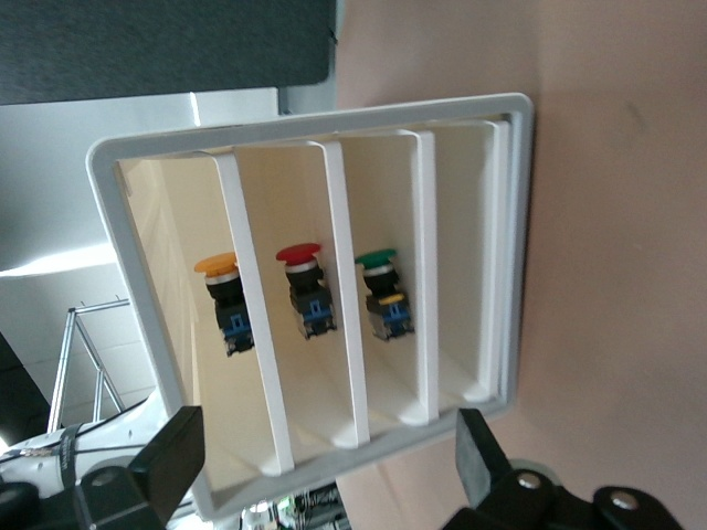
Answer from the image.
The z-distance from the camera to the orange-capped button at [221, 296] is 0.33 m.
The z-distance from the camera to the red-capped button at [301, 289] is 0.37 m.
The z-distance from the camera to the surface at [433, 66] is 0.43 m.
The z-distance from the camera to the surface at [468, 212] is 0.35 m.
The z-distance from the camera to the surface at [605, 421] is 0.31 m.
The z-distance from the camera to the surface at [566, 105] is 0.29 m.
